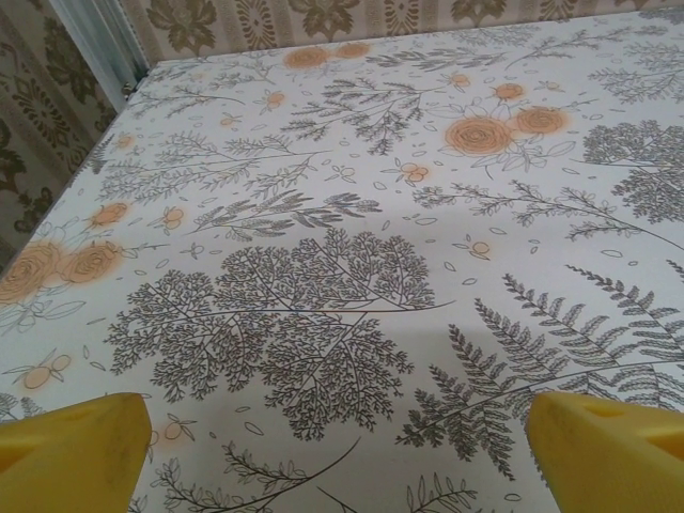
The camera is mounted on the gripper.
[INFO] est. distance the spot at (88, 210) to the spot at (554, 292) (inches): 10.8
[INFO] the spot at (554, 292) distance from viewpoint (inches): 7.2
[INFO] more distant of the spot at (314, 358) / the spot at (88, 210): spot at (88, 210)
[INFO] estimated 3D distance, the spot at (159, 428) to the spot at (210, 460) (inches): 1.1
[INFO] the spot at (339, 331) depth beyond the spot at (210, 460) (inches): 1.1
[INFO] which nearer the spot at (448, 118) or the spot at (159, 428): spot at (159, 428)
